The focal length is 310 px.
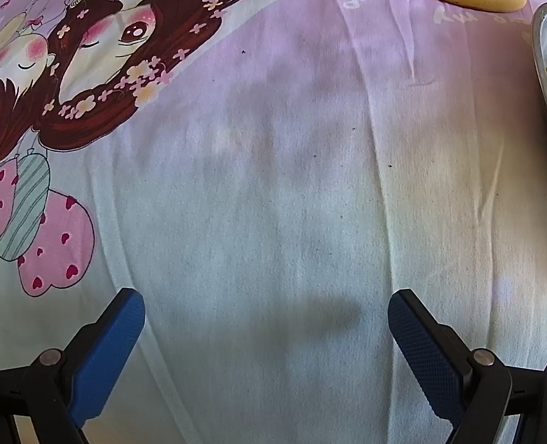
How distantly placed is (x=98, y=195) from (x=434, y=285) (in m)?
0.175

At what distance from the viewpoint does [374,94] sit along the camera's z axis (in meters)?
0.150

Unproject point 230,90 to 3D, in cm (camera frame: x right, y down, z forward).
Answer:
(-2.3, -7.1, 15.7)

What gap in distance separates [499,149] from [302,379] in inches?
6.16

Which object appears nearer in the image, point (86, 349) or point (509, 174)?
point (86, 349)

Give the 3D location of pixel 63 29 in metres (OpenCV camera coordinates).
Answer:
(-0.179, -0.162, 0.183)

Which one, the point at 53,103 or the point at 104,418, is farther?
the point at 53,103

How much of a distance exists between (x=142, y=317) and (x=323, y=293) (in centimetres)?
7.5

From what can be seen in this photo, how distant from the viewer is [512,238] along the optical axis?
0.413 ft

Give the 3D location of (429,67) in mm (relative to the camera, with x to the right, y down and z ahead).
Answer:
(94, -90, 152)

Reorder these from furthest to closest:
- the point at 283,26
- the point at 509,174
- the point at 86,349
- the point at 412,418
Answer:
1. the point at 283,26
2. the point at 509,174
3. the point at 412,418
4. the point at 86,349

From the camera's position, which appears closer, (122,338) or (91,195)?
(122,338)

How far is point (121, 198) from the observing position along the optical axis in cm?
14.8

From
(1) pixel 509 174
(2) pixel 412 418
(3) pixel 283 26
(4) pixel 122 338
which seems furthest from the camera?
(3) pixel 283 26

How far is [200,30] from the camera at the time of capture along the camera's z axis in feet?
0.557

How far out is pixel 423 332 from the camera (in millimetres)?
82

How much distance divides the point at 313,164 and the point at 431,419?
136mm

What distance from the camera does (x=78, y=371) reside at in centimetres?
6.2

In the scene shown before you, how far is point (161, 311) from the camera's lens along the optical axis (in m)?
0.134

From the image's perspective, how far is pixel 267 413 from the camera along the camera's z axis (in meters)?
0.119

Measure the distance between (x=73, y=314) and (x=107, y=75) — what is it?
15.3 centimetres

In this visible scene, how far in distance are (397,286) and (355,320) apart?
0.077 feet

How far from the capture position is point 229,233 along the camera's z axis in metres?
0.140
